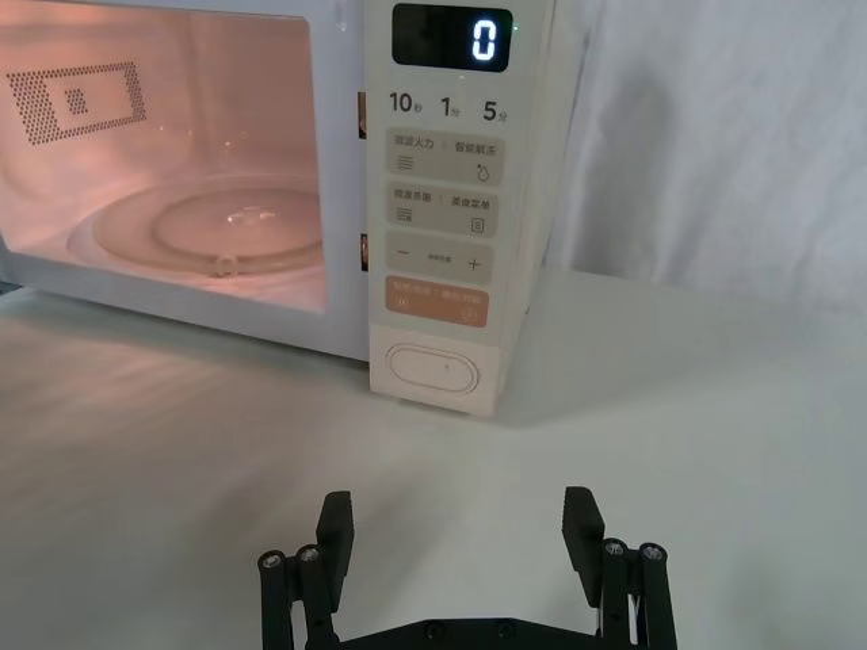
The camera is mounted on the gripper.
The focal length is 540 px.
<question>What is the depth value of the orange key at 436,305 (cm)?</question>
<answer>29.7cm</answer>
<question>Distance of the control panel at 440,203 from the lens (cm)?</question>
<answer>26.6cm</answer>
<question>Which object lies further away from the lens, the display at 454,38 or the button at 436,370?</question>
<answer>the button</answer>
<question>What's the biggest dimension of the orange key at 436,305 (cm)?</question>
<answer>5.7cm</answer>
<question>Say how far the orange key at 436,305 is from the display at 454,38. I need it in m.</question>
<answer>0.132m</answer>
